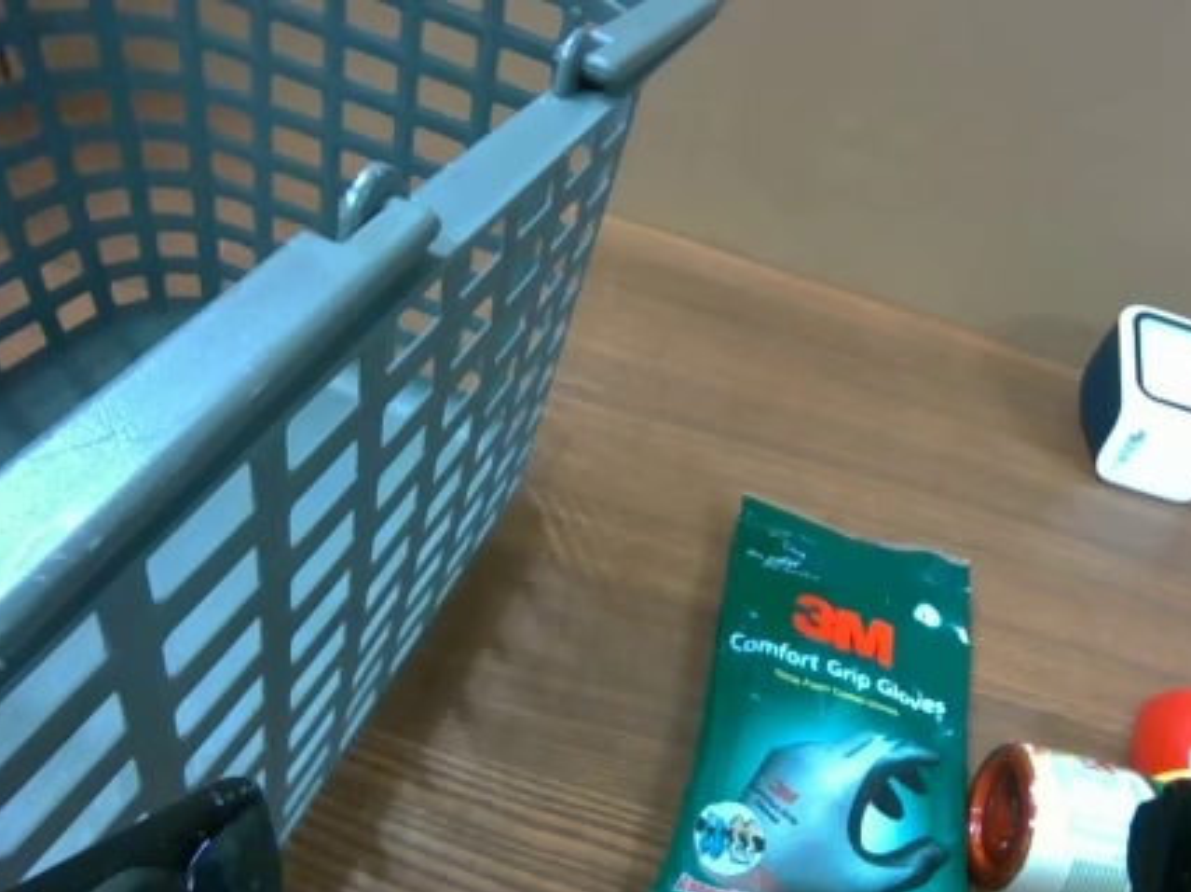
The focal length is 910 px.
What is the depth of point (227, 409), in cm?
11.1
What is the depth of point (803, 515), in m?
0.520
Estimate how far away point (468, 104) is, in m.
0.412
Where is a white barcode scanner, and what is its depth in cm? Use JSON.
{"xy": [1158, 418], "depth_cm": 62.0}
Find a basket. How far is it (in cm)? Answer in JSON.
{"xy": [208, 219], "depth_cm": 46.4}
